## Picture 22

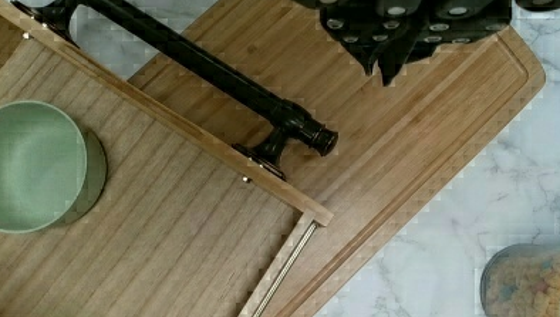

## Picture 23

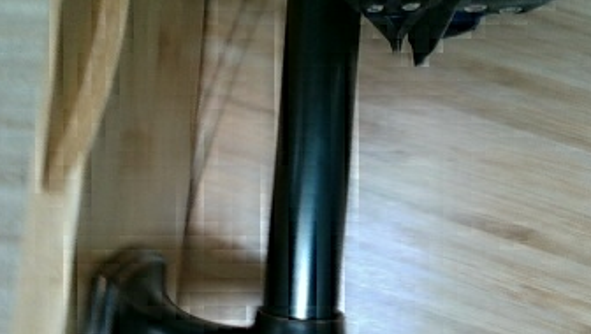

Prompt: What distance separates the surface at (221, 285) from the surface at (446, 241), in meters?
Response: 0.091

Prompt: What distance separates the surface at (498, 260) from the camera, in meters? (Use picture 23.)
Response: 0.216

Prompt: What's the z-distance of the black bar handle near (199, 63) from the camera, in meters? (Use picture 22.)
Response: 0.377

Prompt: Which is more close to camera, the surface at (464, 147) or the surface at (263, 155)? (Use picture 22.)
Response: surface at (263, 155)

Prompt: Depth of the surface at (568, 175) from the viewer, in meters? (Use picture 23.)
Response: 0.215

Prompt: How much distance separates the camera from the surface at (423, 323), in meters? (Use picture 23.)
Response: 0.216

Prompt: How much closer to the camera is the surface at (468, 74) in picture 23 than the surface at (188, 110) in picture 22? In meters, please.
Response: 0.226

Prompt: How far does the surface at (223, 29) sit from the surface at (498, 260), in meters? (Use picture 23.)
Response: 0.143

